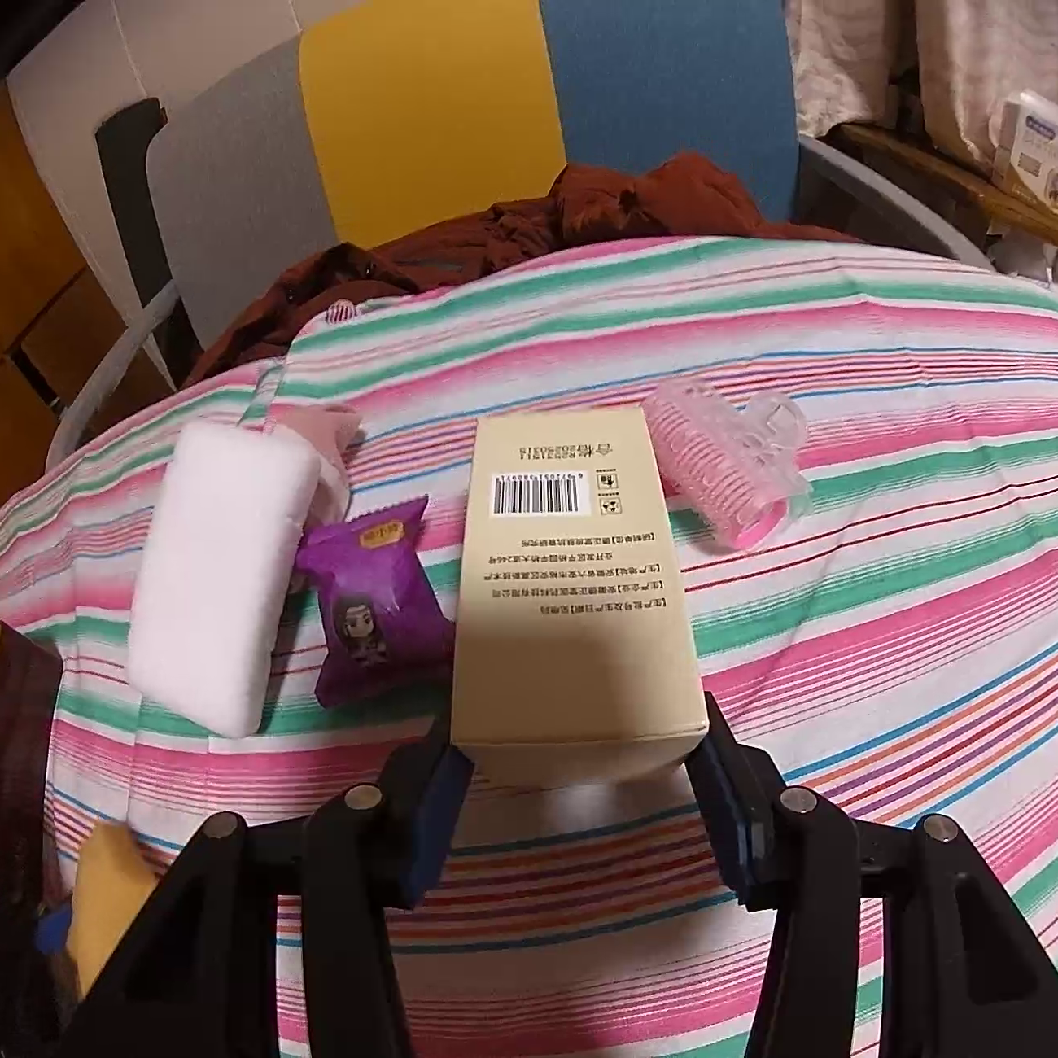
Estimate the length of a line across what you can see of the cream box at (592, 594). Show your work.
True span ≈ 4.8 cm
Endpoints: (456, 608), (683, 586)
Span in the image = √((683 − 456)² + (608 − 586)²) = 228 px
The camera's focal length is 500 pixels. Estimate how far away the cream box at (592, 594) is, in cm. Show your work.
Distance = focal length × true span ÷ span in the image = 500 × 4.8 ÷ 228 = 10.5 cm
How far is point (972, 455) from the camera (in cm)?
18.0
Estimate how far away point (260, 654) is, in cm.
13.2
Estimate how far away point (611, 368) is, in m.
0.222
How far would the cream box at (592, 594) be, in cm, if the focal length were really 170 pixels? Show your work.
Distance = focal length × true span ÷ span in the image = 170 × 4.8 ÷ 228 = 3.6 cm
